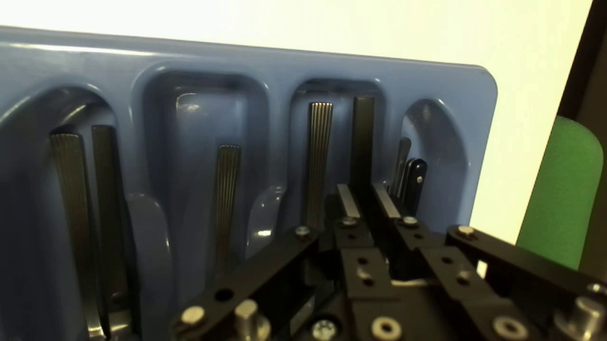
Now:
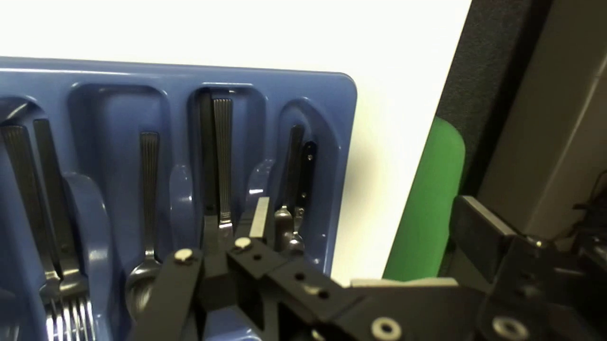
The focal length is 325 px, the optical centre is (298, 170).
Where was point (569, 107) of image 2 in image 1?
out of view
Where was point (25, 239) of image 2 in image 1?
[67, 285]
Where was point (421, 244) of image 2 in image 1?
hidden
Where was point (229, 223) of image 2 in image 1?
hidden
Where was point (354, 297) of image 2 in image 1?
on the gripper
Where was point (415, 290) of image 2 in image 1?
on the gripper
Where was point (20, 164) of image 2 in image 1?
[70, 185]
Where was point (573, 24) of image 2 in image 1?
out of view
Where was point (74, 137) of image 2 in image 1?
[145, 146]
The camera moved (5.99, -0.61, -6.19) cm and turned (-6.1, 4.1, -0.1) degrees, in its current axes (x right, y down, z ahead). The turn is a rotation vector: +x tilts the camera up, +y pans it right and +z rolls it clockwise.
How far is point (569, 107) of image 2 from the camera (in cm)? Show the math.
Same point in image 1: out of view, so can't triangulate
Depth by eye: about 103.8 cm
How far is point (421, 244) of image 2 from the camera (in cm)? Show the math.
Same point in image 1: hidden, so can't triangulate
Depth by eye: about 41.9 cm
